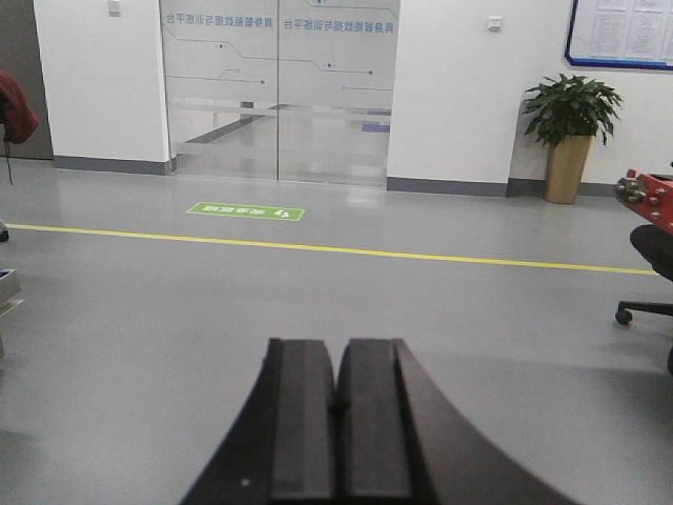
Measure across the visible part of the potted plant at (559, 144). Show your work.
Actual size ≈ 88.7 cm
Edge pixels: (544, 193), (581, 76)
Size in pixels = √((581 - 544)² + (193 - 76)²) = 123 px
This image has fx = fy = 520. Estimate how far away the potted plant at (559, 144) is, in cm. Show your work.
Depth = focal length · actual size / size in pixels = 520 · 88.7 / 123 = 375.0 cm
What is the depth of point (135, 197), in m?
3.682
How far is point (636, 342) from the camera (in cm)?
202.6
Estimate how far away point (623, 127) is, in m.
4.106
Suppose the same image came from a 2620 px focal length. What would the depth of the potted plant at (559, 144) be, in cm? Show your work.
Depth = focal length · actual size / size in pixels = 2620 · 88.7 / 123 = 1889.4 cm
